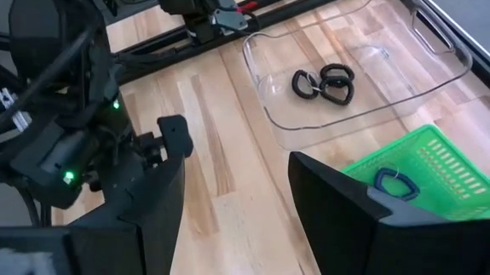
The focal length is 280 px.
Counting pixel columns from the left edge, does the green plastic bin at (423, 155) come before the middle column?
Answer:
no
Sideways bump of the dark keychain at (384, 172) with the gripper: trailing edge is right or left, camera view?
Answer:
left
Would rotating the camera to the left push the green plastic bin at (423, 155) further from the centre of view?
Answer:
yes
